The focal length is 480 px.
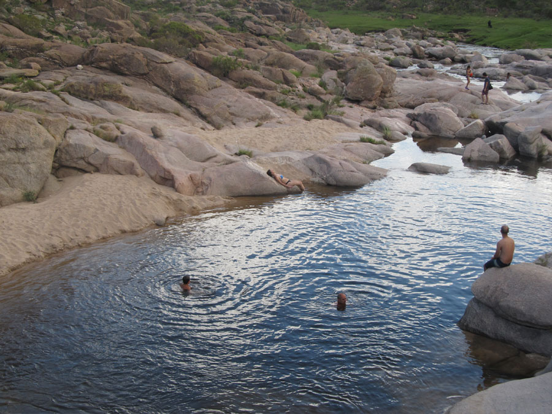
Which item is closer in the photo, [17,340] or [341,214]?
[17,340]

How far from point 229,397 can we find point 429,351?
4.23m

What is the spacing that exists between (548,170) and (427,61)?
43.3 m

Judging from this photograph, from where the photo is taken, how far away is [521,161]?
88.6ft

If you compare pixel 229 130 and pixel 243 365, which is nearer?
pixel 243 365

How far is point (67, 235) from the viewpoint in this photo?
14.8 metres

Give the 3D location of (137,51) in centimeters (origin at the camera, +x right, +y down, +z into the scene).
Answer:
(-838, -936, 2888)

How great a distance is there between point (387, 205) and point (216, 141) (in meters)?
9.60

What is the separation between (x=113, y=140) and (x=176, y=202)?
15.1 feet

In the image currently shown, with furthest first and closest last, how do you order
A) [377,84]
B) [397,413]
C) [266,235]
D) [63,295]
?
[377,84] > [266,235] > [63,295] > [397,413]

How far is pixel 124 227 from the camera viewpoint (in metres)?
15.9

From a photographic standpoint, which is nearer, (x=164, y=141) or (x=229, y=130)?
(x=164, y=141)

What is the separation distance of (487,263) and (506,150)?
61.6 feet

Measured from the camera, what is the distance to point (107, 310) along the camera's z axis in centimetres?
1099

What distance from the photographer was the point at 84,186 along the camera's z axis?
17.3 metres

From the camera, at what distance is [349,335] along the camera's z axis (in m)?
10.2

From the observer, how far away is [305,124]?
29.8 m

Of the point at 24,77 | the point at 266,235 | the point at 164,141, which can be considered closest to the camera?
the point at 266,235

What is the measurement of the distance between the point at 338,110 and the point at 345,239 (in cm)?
2067

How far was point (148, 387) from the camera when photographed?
8.56m

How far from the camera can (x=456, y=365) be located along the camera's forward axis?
9.33 metres

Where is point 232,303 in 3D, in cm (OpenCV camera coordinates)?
(-104, 231, 1140)

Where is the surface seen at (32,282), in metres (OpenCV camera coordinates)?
(-6.27, 1.94, 12.34)
